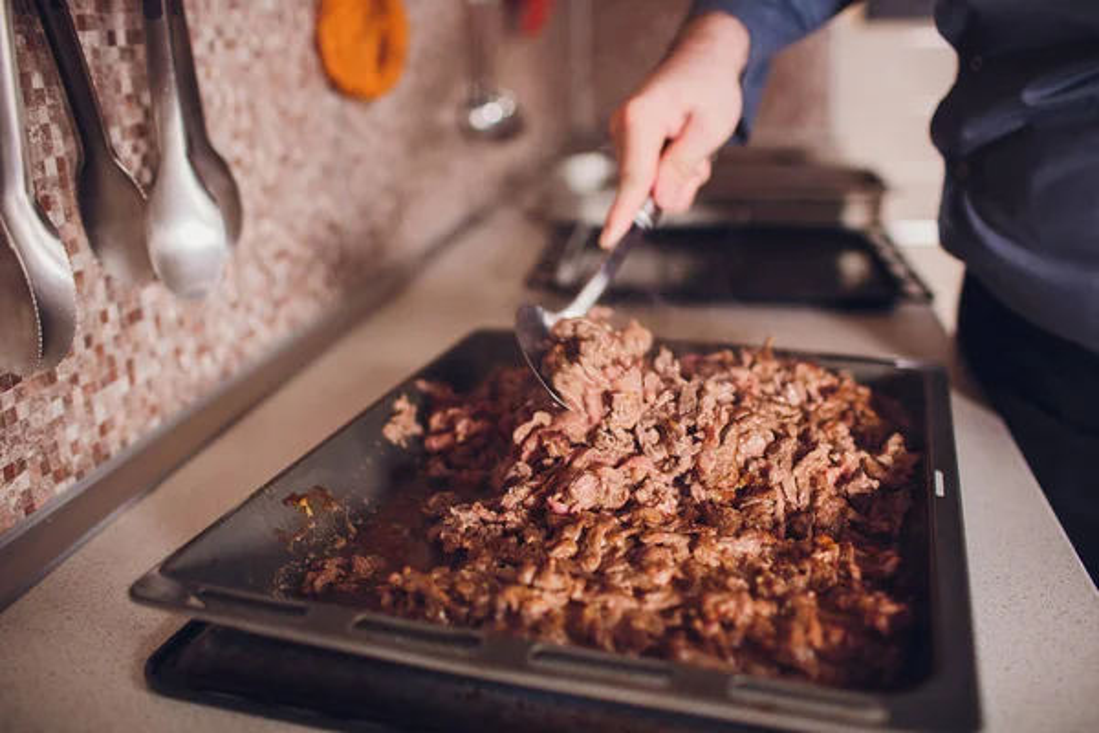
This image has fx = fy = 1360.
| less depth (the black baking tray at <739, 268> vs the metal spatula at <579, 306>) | The metal spatula |
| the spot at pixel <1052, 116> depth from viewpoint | 36 in |
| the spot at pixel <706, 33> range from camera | 41 in |
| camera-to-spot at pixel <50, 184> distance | 33 in |
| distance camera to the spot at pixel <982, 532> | 34 in |
